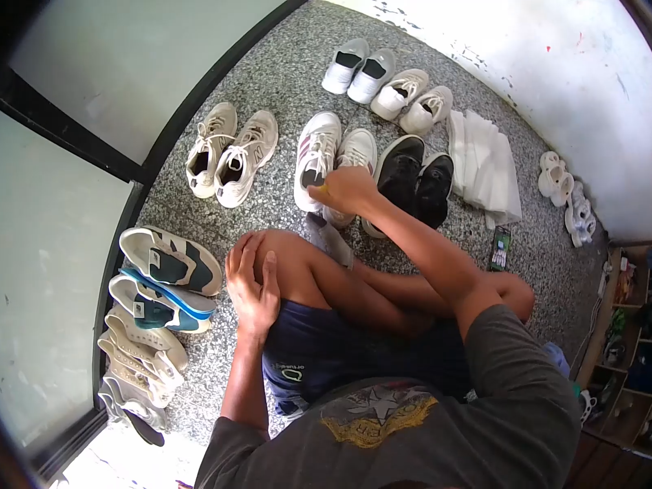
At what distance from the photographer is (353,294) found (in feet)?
1.59

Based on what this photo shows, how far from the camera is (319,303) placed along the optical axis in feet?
1.38

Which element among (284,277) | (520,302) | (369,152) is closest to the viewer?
(284,277)

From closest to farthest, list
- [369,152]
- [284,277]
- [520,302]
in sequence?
[284,277] < [520,302] < [369,152]

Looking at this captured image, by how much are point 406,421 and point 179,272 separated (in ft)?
1.73

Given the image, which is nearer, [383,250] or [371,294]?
[371,294]

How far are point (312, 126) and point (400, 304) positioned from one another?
0.48m

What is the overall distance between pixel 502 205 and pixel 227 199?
79.2 centimetres

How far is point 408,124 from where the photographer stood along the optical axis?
62.0cm

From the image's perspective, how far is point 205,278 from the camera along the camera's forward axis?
0.53m

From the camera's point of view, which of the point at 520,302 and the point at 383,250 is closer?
the point at 520,302

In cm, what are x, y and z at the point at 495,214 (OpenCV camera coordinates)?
(56.0, -10.1, 69.0)

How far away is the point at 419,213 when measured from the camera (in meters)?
0.54

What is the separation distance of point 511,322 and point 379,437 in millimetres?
238

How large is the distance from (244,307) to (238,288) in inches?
1.25

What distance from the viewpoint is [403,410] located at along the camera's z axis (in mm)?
270

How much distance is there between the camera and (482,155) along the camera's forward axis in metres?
0.64

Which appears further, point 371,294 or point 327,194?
point 371,294

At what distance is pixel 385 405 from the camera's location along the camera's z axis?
30.7cm

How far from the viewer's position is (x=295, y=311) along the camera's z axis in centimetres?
39.1

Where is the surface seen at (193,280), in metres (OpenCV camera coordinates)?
(-0.309, 0.081, 0.520)

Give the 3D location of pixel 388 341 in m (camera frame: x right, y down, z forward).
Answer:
(0.140, 0.219, 0.523)

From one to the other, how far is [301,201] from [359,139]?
0.712 ft
